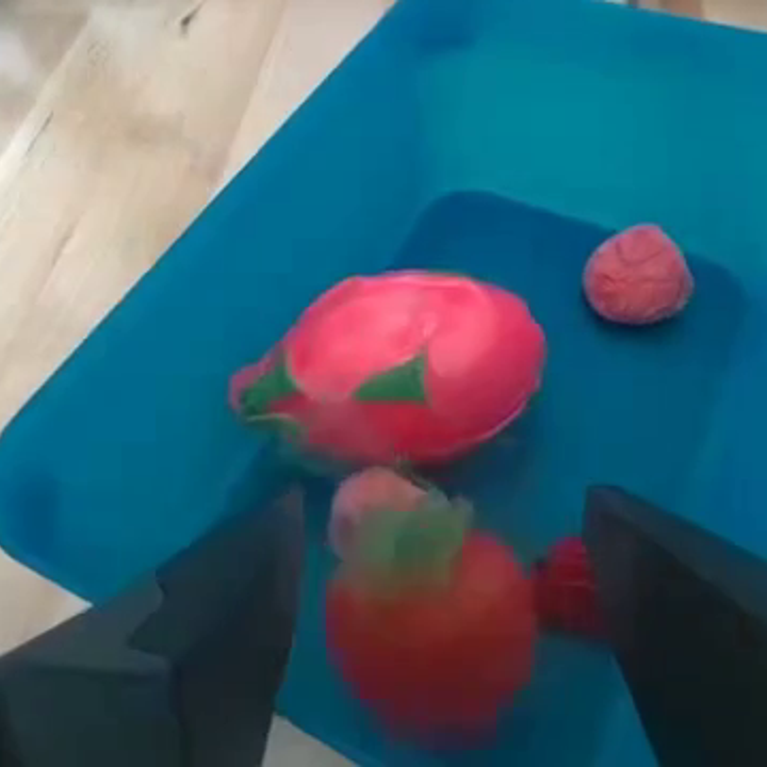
Input: Placing a thin print of this photo face up on a lightbox and looking down, which side would the teal tupperware appear on: left or right?
Output: Right.
Input: To slide the teal tupperware to the nearest side edge of the photo, which way should it move, left or right?
Output: Right.
Input: Imagine wiping the image blank with a sideways stroke beginning at the left border. Does the small red strawberry at (561, 578) vanish ahead of the centre point?
Output: No.
